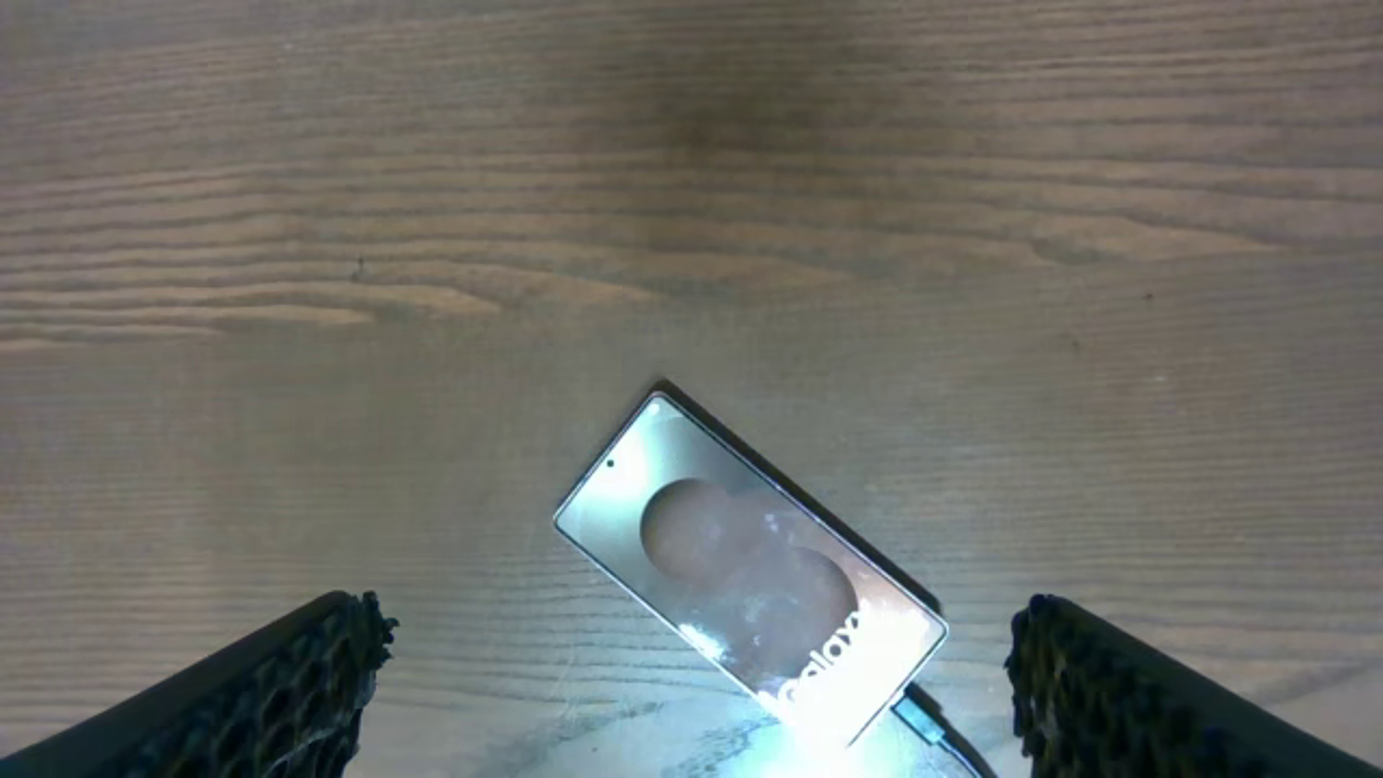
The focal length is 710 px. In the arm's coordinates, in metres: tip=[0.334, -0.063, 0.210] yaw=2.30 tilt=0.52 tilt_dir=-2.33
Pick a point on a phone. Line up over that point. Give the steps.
Phone: pixel (703, 532)
Going straight down, the gripper lands at: (714, 500)
Error right in the image ≈ -0.005 m
Error up in the image ≈ -0.013 m
Image right, in the arm's axes = (cos(yaw), sin(yaw)) = (cos(2.30), sin(2.30)) = (-0.666, 0.746)
Image up, in the arm's axes = (-sin(yaw), cos(yaw)) = (-0.746, -0.666)
Move = error right × image right + error up × image up = -0.005 × (-0.666, 0.746) + (-0.013) × (-0.746, -0.666) = (0.013, 0.005) m
Goal = tip + move = (0.334, -0.063) + (0.013, 0.005) = (0.347, -0.058) m
Distance to move = √(0.013² + 0.005²) = 0.014 m
Lined up already (within 0.02 m)? 0.014 < 0.02, so yes
